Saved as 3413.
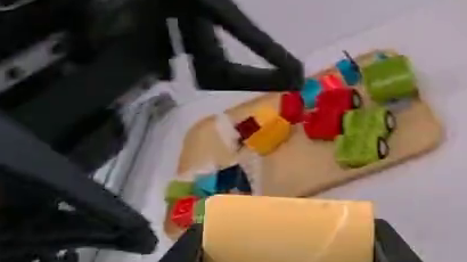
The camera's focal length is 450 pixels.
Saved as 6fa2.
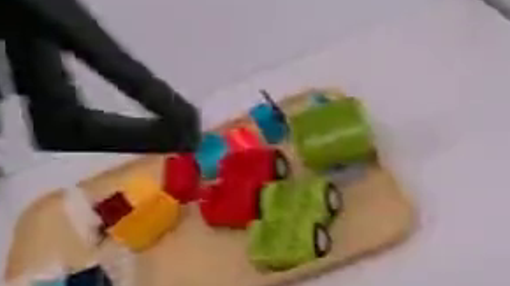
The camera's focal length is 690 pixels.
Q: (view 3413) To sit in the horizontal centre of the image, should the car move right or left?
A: left
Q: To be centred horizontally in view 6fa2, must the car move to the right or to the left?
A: left
